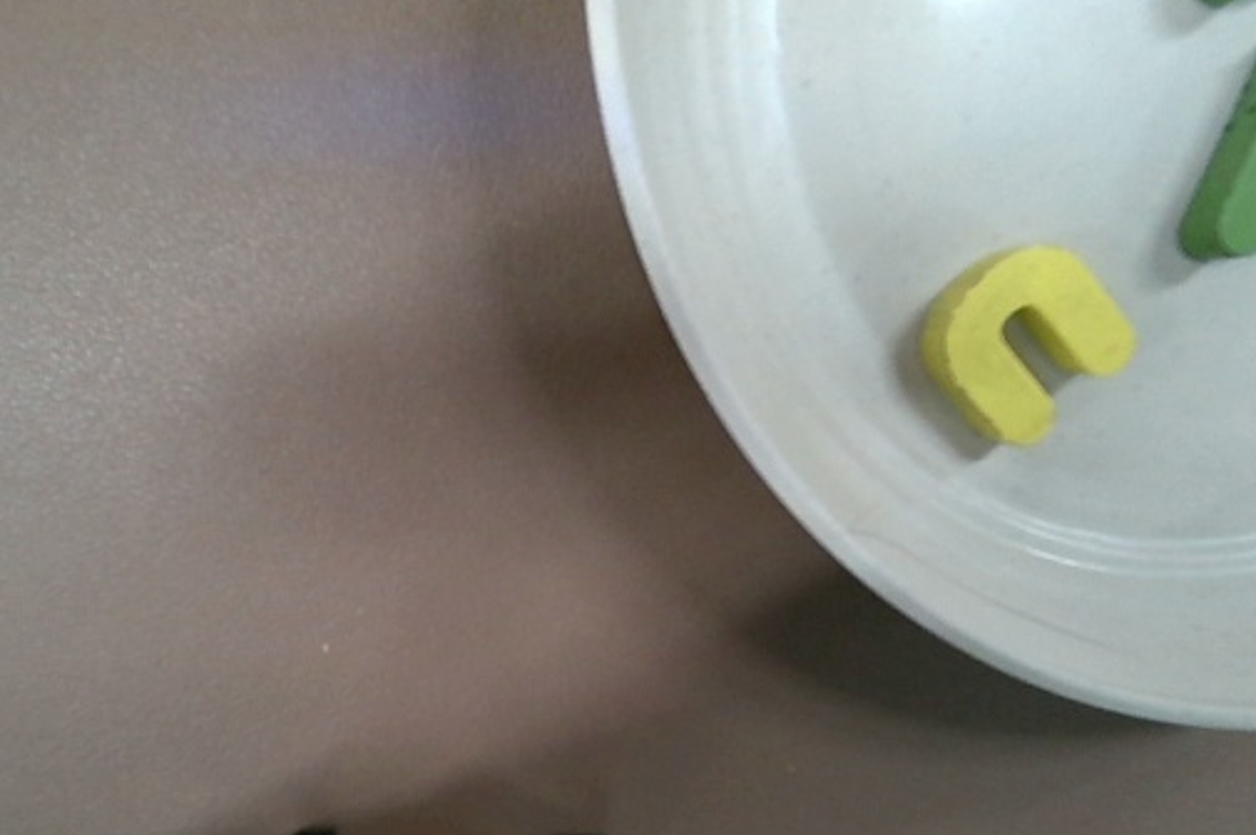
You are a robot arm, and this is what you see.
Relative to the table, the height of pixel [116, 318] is zero millimetres.
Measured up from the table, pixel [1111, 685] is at twenty-seven millimetres.
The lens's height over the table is one hundred forty-four millimetres.
